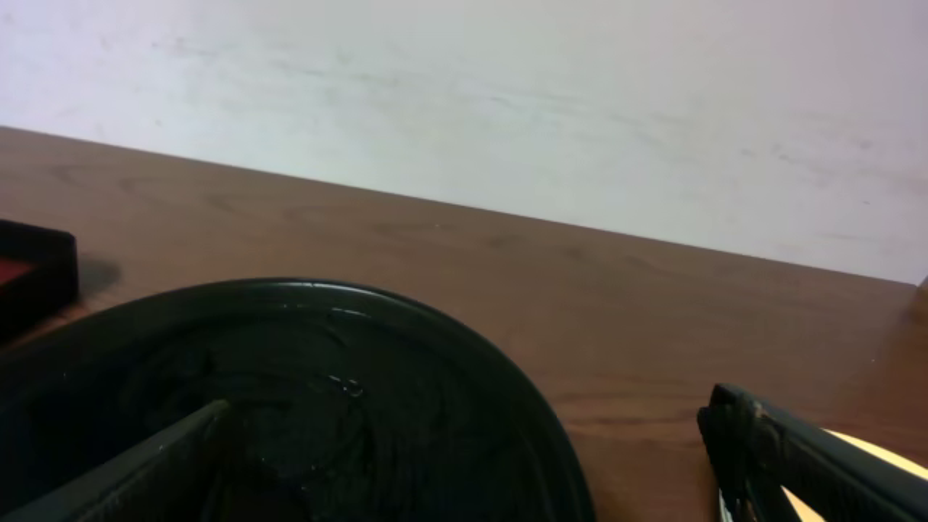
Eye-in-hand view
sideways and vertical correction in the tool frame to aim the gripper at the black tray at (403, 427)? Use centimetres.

3.7 centimetres left, 15.4 centimetres down

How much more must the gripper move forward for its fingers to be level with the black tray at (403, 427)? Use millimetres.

Roughly 160 millimetres

